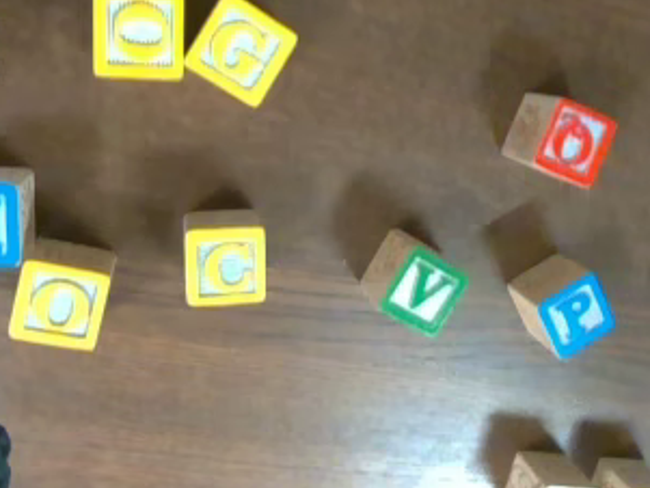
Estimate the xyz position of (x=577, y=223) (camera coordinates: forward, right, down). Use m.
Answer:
(0.331, 0.121, -0.010)

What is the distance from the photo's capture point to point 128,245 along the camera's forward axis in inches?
11.47

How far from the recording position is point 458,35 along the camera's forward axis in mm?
295

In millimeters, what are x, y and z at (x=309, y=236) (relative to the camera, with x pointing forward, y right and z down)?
(306, -6, -4)

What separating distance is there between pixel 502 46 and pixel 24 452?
0.269 meters

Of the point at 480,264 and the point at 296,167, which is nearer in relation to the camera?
the point at 296,167

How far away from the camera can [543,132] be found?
0.933 feet

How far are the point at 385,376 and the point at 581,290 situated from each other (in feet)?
0.320

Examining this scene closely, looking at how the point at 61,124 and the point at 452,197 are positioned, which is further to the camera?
the point at 452,197

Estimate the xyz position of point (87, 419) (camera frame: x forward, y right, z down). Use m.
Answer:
(0.308, -0.101, 0.075)

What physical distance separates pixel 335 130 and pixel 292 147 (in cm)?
2.0

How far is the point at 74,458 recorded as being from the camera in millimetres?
311

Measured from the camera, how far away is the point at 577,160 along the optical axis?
0.946 ft

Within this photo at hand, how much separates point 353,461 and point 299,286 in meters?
0.093

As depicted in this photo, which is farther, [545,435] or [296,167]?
[545,435]

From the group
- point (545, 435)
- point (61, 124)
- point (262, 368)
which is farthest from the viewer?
point (545, 435)

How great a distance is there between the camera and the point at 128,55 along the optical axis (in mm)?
243

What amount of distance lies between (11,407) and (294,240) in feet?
0.445

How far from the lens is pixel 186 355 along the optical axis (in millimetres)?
309

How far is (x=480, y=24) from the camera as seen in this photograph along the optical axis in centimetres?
29.5

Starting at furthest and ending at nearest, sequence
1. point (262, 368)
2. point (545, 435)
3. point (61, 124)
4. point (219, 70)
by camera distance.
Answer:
point (545, 435) → point (262, 368) → point (61, 124) → point (219, 70)

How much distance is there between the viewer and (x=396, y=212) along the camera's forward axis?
31.1cm
